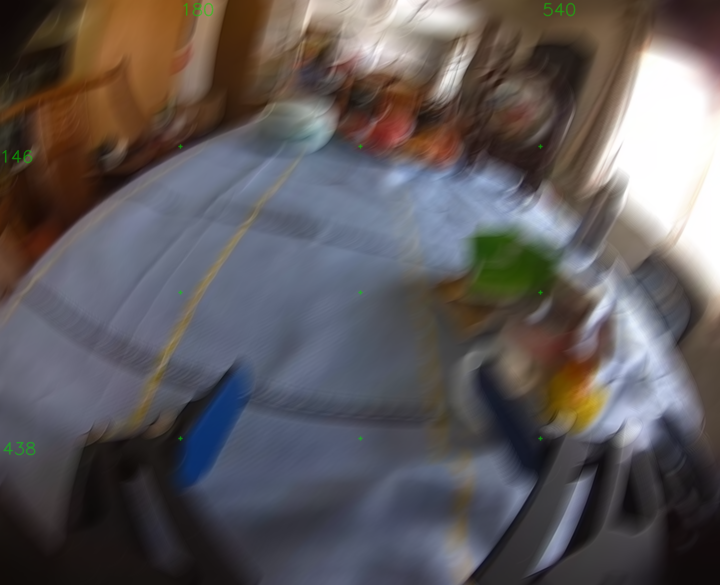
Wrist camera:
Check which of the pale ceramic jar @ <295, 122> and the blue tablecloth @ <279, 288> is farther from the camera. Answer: the pale ceramic jar
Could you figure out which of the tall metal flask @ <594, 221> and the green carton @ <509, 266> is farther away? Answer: the tall metal flask
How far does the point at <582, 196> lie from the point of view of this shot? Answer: 116.7 cm
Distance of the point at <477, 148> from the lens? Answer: 60.6 cm
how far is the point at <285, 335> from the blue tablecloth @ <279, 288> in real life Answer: 4.1 cm
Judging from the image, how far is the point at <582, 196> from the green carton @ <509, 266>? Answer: 161.8 cm
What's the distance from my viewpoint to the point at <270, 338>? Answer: 15.6 cm
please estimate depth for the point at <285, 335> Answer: 16.0 cm
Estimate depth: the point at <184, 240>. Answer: 19.6 cm
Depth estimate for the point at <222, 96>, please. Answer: 169.2 cm
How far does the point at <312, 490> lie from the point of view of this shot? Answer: 9.3 cm
